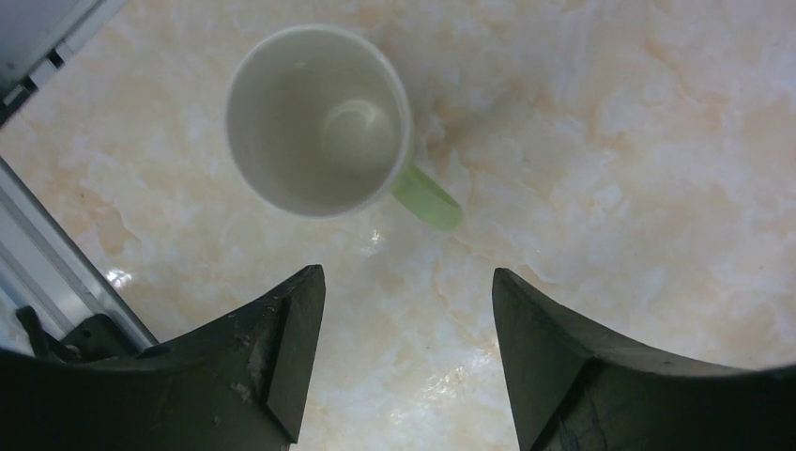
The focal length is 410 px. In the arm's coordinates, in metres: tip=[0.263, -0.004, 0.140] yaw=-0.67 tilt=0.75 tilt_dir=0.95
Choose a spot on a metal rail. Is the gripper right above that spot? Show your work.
Metal rail: pixel (48, 264)
Where the gripper would land: (413, 232)
Offset right in the picture ~ -0.273 m
Offset up in the picture ~ -0.027 m
Picture right, in the arm's axes = (cos(yaw), sin(yaw)) = (cos(-0.67), sin(-0.67)) = (0.784, -0.621)
Picture up, in the arm's axes = (-sin(yaw), cos(yaw)) = (0.621, 0.784)
Move = offset right * picture right + offset up * picture up = -0.273 * (0.784, -0.621) + (-0.027) * (0.621, 0.784) = (-0.231, 0.148) m
New position = tip + move = (0.263, -0.004) + (-0.231, 0.148) = (0.032, 0.144) m
Length of the move = sqrt((-0.231)**2 + 0.148**2) = 0.274 m
Lined up (within 0.02 m)? 0.274 >= 0.02, so no
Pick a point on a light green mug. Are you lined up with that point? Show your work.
Light green mug: pixel (320, 116)
Where the gripper would land: (413, 232)
Offset right in the picture ~ -0.061 m
Offset up in the picture ~ 0.075 m
Picture right, in the arm's axes = (cos(yaw), sin(yaw)) = (cos(-0.67), sin(-0.67)) = (0.784, -0.621)
Picture up, in the arm's axes = (-sin(yaw), cos(yaw)) = (0.621, 0.784)
Move = offset right * picture right + offset up * picture up = -0.061 * (0.784, -0.621) + 0.075 * (0.621, 0.784) = (-0.001, 0.097) m
New position = tip + move = (0.263, -0.004) + (-0.001, 0.097) = (0.262, 0.093) m
Length of the move = sqrt((-0.001)**2 + 0.097**2) = 0.097 m
Lined up (within 0.02 m)? 0.097 >= 0.02, so no
